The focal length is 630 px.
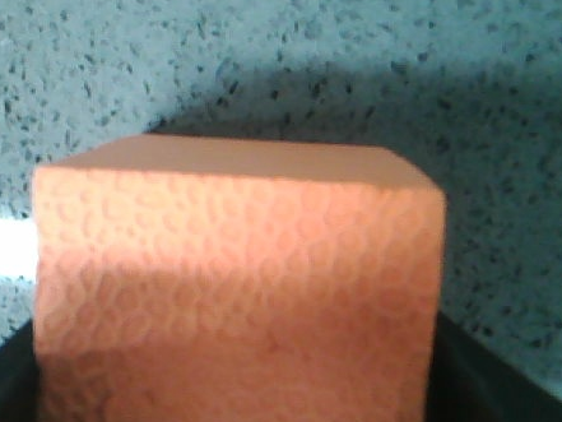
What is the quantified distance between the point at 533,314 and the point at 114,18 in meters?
0.12

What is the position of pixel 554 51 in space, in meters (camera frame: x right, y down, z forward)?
(0.061, -0.036, 0.144)

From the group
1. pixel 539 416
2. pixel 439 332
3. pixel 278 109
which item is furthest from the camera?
pixel 278 109

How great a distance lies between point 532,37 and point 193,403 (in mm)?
108

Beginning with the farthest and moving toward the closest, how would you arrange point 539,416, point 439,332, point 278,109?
point 278,109
point 439,332
point 539,416

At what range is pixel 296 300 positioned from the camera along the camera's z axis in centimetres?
9.2

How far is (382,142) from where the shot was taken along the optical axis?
14.9cm

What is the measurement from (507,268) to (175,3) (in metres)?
0.10

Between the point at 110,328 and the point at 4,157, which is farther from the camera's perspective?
the point at 4,157

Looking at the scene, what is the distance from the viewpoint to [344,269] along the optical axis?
0.09 metres

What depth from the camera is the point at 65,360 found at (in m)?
0.09

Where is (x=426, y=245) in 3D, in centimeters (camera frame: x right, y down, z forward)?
(2.0, 0.5, 9.0)

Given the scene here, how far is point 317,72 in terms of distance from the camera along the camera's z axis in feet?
0.48

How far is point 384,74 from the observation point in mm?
146

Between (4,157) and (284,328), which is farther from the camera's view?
(4,157)

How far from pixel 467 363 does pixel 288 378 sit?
0.03 metres

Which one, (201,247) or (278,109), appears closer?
(201,247)

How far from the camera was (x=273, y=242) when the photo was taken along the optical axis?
0.09 meters

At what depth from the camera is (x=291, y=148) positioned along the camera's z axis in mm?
132

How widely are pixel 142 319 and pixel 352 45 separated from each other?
84 millimetres

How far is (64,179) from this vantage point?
0.295 feet

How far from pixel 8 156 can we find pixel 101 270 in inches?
3.03

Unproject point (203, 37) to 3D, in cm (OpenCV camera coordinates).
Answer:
(-1.8, -4.1, 14.6)
